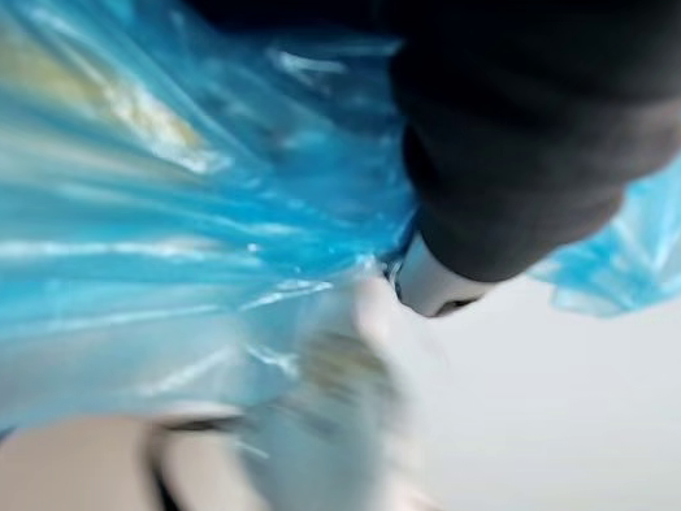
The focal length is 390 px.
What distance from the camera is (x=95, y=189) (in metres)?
0.139

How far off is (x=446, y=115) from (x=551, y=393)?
1.005m

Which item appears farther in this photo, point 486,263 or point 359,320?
point 359,320

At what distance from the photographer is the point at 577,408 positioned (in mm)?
885

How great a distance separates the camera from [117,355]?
17.1 centimetres

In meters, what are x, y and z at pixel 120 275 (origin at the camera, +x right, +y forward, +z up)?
(-0.082, 0.154, -0.008)

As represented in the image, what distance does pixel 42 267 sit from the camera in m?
0.144

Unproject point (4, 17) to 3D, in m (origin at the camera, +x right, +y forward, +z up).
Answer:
(-0.094, 0.119, 0.066)

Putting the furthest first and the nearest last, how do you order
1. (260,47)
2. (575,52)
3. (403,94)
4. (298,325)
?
(298,325), (260,47), (403,94), (575,52)

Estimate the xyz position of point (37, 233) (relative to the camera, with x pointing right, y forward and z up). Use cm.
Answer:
(-10.0, 13.9, 0.7)

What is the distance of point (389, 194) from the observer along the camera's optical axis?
5.53 inches

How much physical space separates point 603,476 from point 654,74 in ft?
3.804

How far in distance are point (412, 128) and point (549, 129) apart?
34 mm

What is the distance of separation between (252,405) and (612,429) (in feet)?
3.460

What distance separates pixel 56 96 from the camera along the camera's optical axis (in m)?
0.129

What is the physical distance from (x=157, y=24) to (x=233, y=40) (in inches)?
0.87

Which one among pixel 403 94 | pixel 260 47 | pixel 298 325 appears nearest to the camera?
pixel 403 94

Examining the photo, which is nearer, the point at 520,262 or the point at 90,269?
the point at 520,262

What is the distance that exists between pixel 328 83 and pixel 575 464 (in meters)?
1.112

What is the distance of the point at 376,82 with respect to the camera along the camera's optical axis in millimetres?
120

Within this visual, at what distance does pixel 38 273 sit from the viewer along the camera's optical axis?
0.474 ft

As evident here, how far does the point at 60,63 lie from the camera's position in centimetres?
12.6
